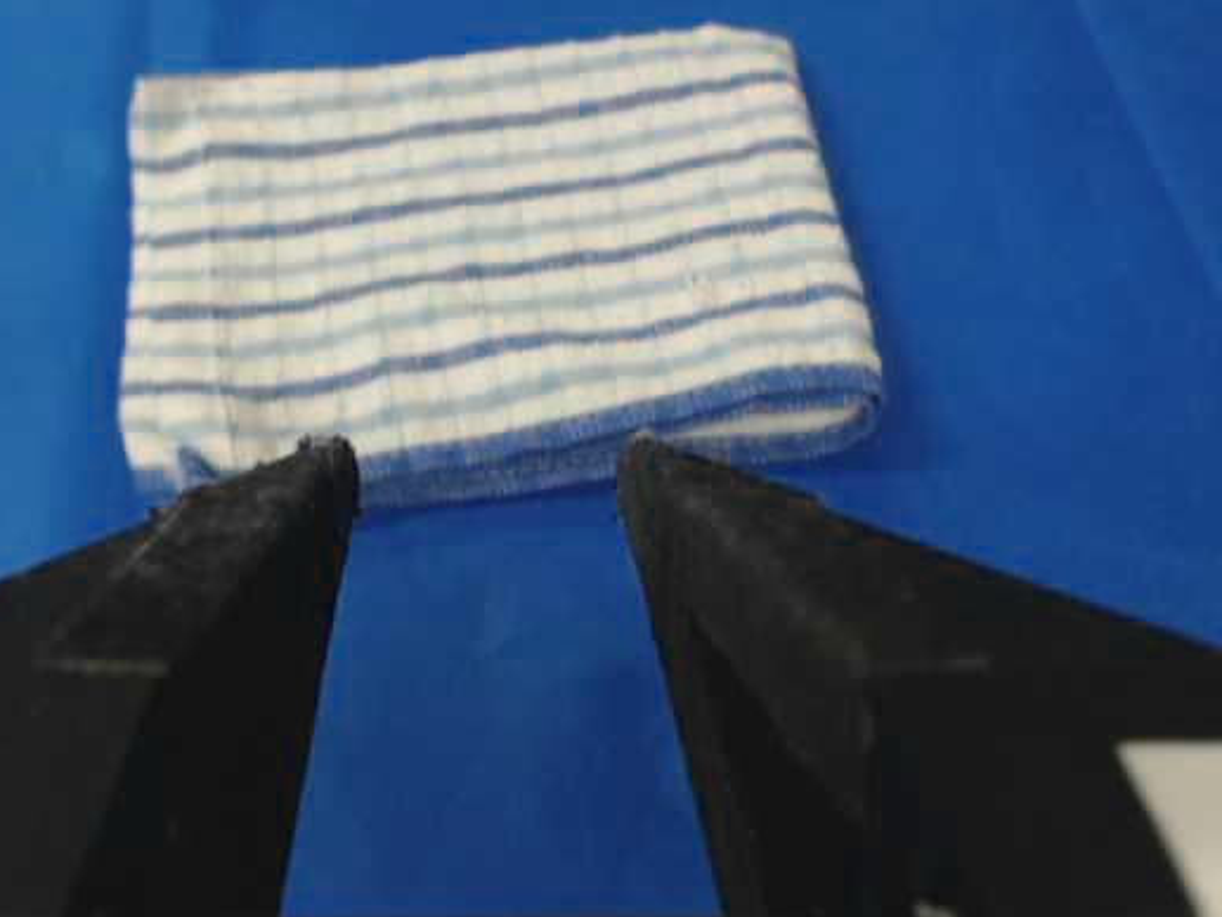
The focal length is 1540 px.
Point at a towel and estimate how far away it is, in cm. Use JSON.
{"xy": [483, 265], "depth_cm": 39.7}
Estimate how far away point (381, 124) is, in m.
0.427
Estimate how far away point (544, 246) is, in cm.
40.1
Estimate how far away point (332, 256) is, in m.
0.402
